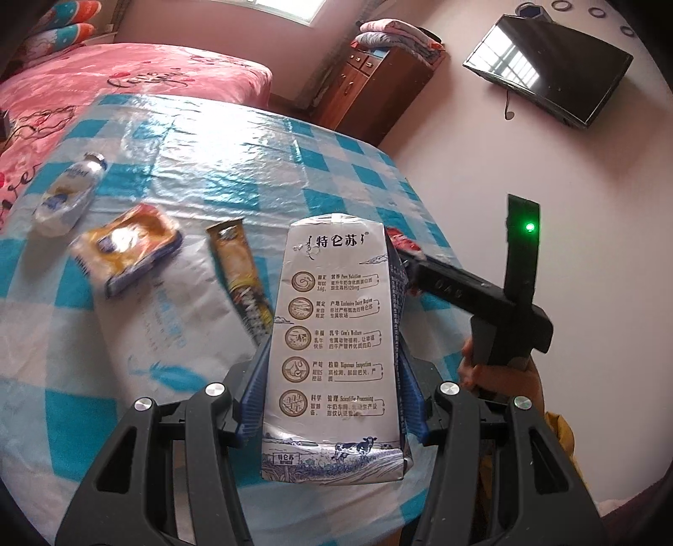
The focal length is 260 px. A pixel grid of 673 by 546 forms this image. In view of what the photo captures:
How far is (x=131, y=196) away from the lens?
0.172 meters

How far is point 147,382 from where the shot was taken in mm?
96

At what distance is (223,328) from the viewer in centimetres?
13.6

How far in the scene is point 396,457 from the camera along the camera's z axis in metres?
0.075

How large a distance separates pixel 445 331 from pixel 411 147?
1230mm

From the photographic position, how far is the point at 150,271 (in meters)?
0.131

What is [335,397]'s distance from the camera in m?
0.090

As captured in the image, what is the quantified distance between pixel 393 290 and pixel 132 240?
0.156 meters

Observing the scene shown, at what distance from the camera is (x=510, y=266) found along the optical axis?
15.8 centimetres

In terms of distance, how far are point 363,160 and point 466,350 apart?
0.378m

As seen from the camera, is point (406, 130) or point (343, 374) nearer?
point (343, 374)

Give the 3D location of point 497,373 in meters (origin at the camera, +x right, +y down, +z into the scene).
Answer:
(0.140, 0.084, 0.175)

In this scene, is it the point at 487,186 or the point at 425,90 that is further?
the point at 425,90

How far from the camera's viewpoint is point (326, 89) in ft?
6.113

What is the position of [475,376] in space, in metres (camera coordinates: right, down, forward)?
(0.124, 0.089, 0.186)

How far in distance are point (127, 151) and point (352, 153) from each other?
0.378m

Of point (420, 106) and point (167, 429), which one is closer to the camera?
point (167, 429)
